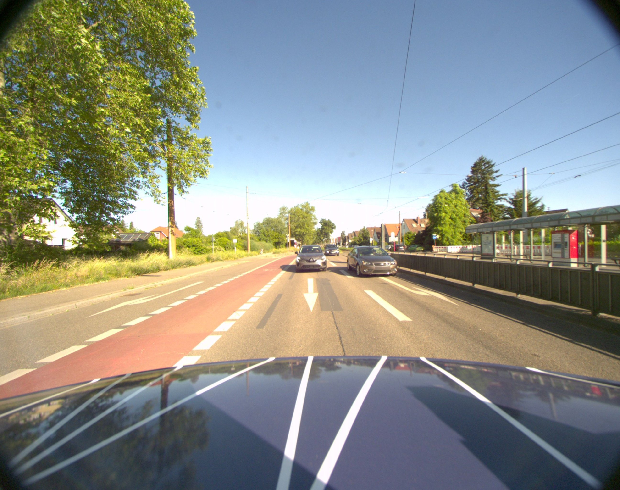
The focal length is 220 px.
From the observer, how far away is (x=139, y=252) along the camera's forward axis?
23.6 metres

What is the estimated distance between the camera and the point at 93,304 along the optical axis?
6631 millimetres

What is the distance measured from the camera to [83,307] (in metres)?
6.34

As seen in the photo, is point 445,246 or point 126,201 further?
point 445,246

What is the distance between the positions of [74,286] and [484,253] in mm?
25588

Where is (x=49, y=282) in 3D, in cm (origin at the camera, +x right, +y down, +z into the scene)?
(-965, 129, 802)

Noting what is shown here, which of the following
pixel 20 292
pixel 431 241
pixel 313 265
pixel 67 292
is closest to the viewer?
pixel 20 292

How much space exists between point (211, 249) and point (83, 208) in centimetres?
1607

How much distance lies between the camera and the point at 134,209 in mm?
13416

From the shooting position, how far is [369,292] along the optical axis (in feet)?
24.7

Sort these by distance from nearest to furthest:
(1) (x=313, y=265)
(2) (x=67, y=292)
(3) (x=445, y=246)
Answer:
(2) (x=67, y=292), (1) (x=313, y=265), (3) (x=445, y=246)

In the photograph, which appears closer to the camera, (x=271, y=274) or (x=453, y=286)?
(x=453, y=286)

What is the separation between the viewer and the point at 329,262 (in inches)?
784

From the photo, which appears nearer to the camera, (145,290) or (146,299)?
(146,299)

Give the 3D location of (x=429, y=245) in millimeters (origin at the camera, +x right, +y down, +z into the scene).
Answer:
(24569, -479, 45103)

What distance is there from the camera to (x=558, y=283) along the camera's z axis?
172 inches

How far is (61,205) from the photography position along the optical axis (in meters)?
13.7

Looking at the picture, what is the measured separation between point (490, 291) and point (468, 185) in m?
83.5

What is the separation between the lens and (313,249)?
13.8 m

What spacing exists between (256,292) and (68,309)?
5.13 meters

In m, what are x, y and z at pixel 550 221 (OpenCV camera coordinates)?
(13.18, -1.43, 11.99)

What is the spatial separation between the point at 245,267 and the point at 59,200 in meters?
11.2

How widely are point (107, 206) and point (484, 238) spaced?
2653 centimetres
